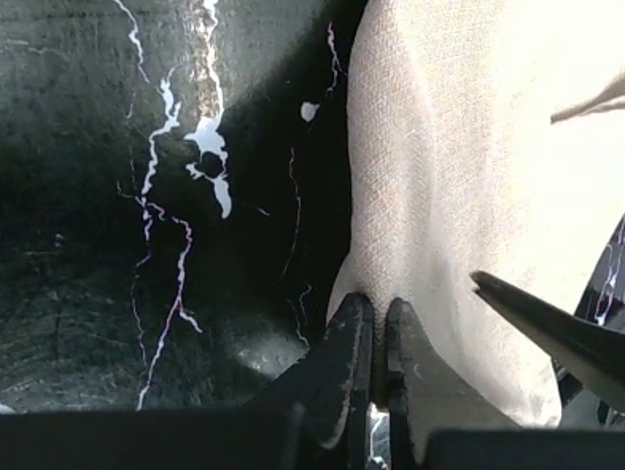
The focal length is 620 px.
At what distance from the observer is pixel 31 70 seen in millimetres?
121

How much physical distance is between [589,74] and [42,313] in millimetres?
235

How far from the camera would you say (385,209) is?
17.9 cm

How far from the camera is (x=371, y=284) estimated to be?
17.4 cm

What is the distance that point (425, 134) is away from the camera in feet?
0.632

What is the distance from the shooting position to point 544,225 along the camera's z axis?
275 millimetres

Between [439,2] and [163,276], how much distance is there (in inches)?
4.30

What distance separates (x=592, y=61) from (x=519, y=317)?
0.469 ft

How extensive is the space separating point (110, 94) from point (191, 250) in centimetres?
4.3

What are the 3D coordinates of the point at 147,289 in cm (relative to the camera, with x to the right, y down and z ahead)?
(-3.9, 1.3, 15.3)

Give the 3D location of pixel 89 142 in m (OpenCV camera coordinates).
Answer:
(-0.045, -0.019, 0.132)

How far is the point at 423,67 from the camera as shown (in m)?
0.184

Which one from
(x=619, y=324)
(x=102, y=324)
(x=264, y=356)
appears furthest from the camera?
(x=619, y=324)

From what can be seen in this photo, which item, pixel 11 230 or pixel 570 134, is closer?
pixel 11 230

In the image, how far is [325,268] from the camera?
19.3cm

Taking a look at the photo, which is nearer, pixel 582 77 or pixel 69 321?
pixel 69 321

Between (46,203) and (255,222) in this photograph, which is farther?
(255,222)

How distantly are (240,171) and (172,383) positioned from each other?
5.8cm

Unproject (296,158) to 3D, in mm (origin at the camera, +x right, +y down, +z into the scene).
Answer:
(-4, -21, 170)

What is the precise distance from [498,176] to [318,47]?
10.5 centimetres

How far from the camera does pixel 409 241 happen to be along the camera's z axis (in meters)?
0.193

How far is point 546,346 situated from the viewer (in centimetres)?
17.8

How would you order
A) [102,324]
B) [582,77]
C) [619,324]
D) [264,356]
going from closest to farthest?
[102,324], [264,356], [582,77], [619,324]
